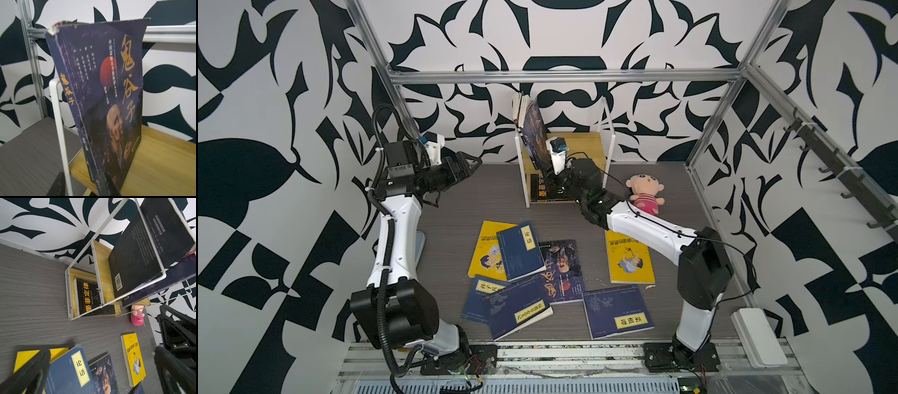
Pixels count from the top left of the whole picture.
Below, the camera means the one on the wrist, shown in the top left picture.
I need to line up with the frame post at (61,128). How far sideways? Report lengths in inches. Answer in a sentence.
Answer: The arm's lateral step to align the jaws with the frame post at (61,128) is 1.1 inches left.
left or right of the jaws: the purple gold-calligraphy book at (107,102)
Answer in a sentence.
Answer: The lateral correction needed for the purple gold-calligraphy book at (107,102) is to the right.
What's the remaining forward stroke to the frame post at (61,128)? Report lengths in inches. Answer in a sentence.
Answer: In the pointing direction, the distance still to close between the jaws and the frame post at (61,128) is 2.9 inches.
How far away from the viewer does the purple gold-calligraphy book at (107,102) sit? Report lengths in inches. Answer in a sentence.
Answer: Looking through the camera, the purple gold-calligraphy book at (107,102) is about 5.9 inches away.
